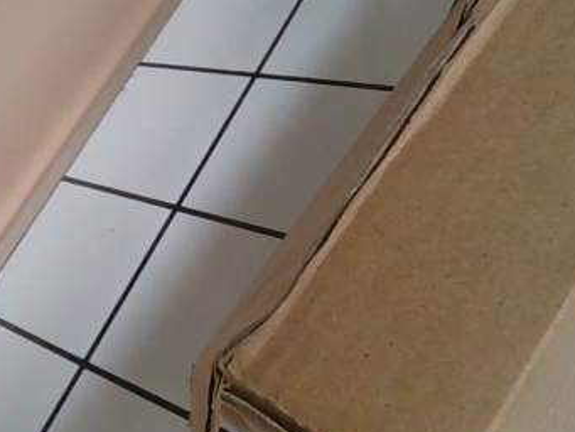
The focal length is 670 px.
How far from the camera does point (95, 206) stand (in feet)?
1.29

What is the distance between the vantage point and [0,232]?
0.41m

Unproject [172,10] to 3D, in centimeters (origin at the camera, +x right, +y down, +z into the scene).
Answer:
(-8.3, -14.8, 48.0)

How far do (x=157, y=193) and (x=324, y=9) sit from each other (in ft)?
0.51

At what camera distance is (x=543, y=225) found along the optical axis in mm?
131

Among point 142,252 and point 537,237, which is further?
point 142,252

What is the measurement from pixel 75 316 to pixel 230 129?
140 millimetres

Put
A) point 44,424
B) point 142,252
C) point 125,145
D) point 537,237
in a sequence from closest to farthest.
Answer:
point 537,237, point 44,424, point 142,252, point 125,145

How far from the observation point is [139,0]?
1.612ft

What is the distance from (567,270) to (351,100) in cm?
25.9

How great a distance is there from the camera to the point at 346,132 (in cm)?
36.2

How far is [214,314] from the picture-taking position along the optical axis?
0.33 m

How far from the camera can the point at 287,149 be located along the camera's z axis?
369 mm

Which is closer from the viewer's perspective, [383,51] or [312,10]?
[383,51]

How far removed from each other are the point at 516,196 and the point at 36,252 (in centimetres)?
32.3

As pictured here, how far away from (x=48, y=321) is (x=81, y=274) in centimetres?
3.3

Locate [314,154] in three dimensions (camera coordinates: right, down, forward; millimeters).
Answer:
(13, -32, 361)

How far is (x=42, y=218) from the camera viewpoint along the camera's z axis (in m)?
0.41

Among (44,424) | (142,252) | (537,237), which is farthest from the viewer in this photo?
(142,252)

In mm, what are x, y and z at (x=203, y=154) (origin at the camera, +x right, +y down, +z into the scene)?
(-50, -36, 389)

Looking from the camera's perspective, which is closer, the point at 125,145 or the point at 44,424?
the point at 44,424

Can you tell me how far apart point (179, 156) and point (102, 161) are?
0.189ft

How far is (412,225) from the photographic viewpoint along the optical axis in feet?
0.44
